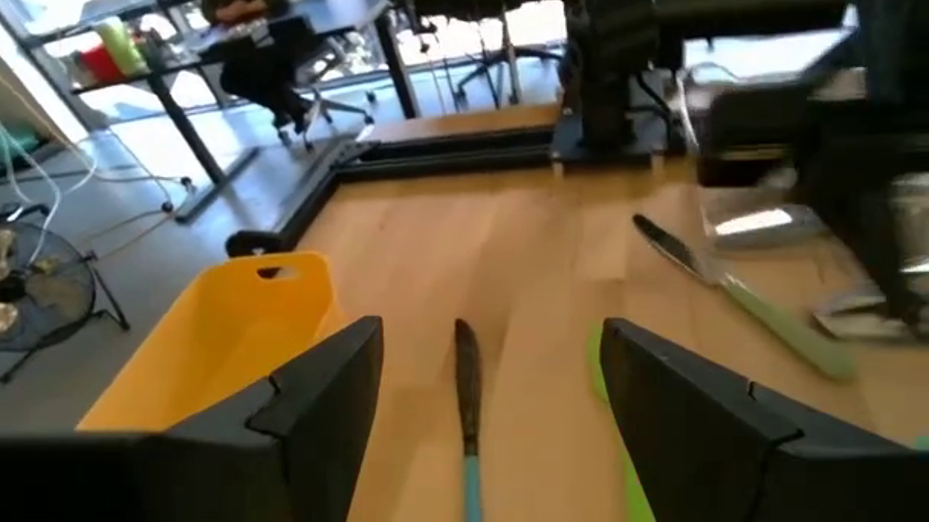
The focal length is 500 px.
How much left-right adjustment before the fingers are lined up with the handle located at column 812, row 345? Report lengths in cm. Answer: Something like 23.6 cm to the right.
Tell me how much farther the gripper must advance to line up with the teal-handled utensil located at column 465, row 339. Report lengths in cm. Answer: 27.3 cm or so.
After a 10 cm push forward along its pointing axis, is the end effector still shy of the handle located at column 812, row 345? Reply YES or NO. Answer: YES
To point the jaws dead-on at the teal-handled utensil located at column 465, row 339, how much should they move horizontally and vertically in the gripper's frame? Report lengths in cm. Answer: Move 0.6 cm to the right and 15.8 cm down.
